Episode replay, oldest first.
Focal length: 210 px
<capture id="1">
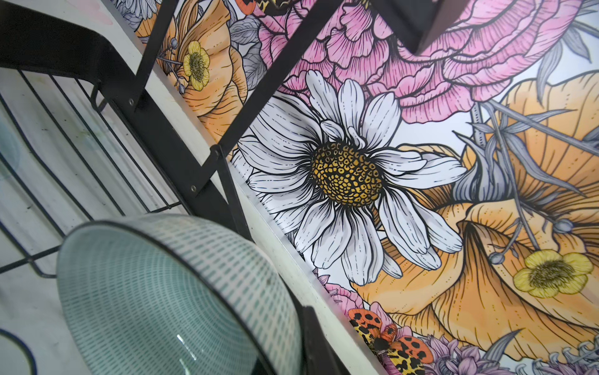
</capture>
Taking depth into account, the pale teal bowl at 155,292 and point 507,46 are 345 mm apart.
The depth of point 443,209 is 260 mm.
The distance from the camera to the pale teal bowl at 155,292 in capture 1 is 110 mm.
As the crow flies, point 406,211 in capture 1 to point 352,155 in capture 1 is 100 mm.
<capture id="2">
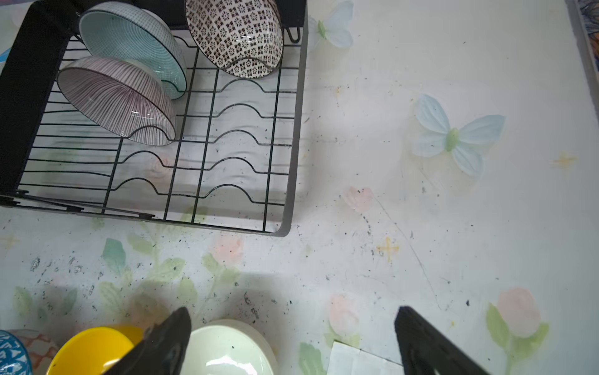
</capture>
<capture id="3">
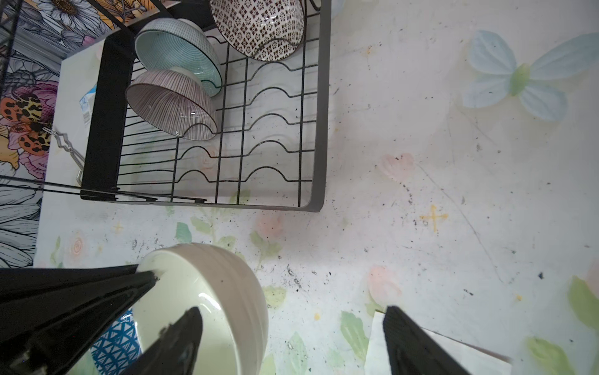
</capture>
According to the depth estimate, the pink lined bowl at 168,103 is 323 mm from the camera.
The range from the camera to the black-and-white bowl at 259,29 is 306 mm.
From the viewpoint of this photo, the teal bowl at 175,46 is 299 mm away.
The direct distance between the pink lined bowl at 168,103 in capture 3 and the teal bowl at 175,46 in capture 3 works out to 75 mm.
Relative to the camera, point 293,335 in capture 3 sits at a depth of 268 mm.
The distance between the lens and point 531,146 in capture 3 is 205 mm.
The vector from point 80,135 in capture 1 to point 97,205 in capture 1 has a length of 73 mm.
